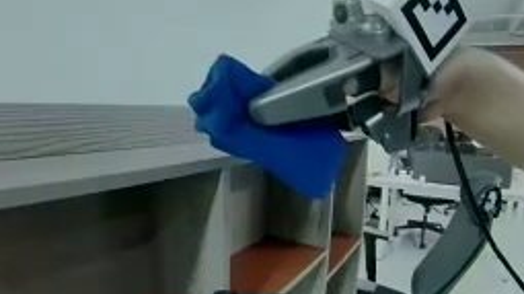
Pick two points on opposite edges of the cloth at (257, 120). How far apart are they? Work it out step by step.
Physical size ≈ 13.5 cm
Endpoints: (200, 90), (340, 165)
Size in the image = √((340 - 200)² + (165 - 90)²) = 159 px
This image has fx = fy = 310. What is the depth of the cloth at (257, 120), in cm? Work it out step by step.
Distance from the camera = focal length × physical size / size in the image = 310 × 13.5 / 159 = 26.3 cm
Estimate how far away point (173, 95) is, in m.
0.432
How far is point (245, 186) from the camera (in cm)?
57.8
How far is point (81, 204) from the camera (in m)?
0.329
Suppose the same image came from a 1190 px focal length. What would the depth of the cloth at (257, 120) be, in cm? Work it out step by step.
Distance from the camera = focal length × physical size / size in the image = 1190 × 13.5 / 159 = 101.0 cm
